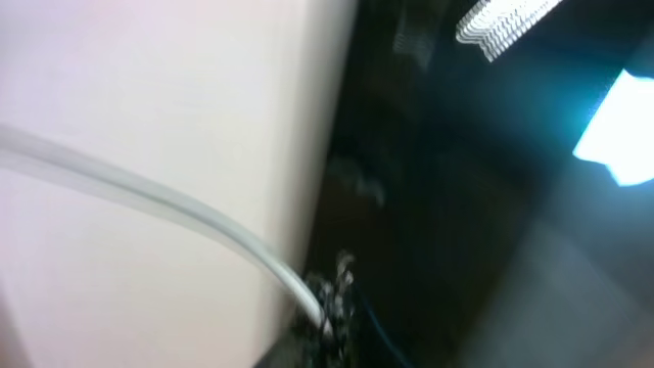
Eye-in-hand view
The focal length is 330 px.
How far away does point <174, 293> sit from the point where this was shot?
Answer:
46.2 cm.
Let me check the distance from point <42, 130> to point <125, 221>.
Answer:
12.5 cm.
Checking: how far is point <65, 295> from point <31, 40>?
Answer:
32.5 cm.
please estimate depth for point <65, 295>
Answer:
43.4 cm.
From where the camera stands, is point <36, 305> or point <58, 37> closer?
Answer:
Point <58, 37>.
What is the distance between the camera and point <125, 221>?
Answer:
38.8 cm.
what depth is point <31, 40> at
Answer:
28.0 cm.
